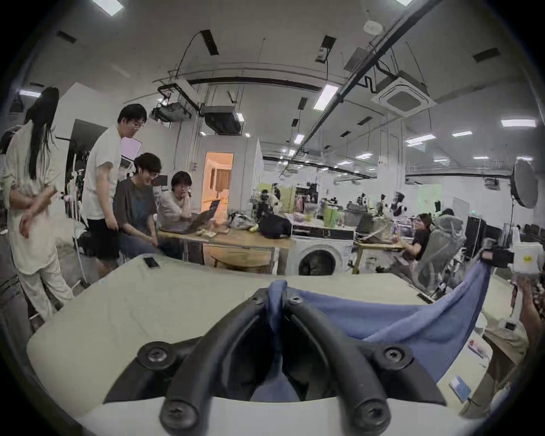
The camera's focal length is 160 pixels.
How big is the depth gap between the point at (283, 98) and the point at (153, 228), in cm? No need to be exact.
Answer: 440cm
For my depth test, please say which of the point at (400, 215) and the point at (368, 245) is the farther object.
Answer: the point at (400, 215)
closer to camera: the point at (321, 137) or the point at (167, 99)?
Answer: the point at (167, 99)
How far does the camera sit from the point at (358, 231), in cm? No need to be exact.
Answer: 154cm
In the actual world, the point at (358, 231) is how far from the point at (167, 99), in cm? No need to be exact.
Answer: 586cm
